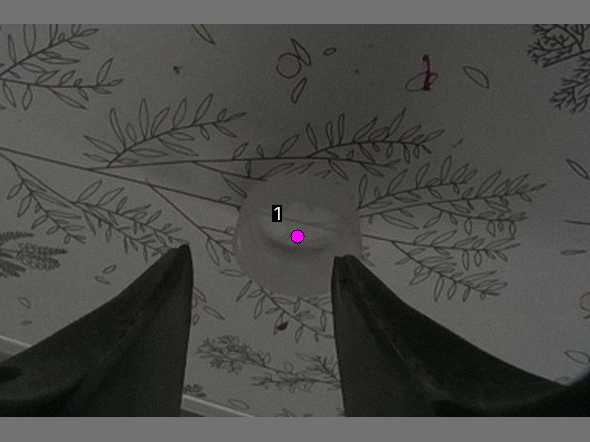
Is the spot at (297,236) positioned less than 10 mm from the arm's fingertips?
no
